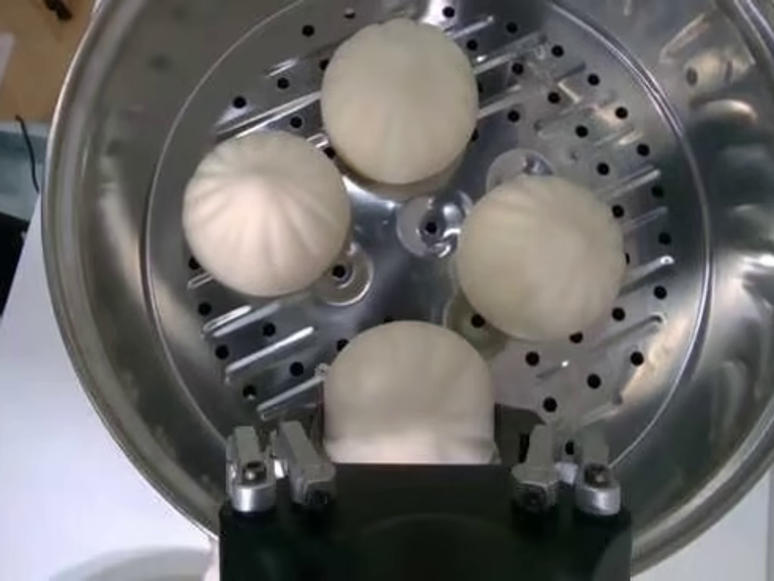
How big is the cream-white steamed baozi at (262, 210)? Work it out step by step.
True span ≈ 7.2 cm
Opposite edges: (202, 161), (329, 265)
Apparent span = √((329 − 202)² + (265 − 161)²) = 164 px
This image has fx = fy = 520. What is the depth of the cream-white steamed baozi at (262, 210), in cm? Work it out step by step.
Depth = focal length × true span / apparent span = 520 × 7.2 / 164 = 22.8 cm
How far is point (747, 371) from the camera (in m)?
0.194
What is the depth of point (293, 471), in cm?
15.7
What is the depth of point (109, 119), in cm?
21.4
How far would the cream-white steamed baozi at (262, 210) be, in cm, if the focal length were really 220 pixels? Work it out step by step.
Depth = focal length × true span / apparent span = 220 × 7.2 / 164 = 9.7 cm
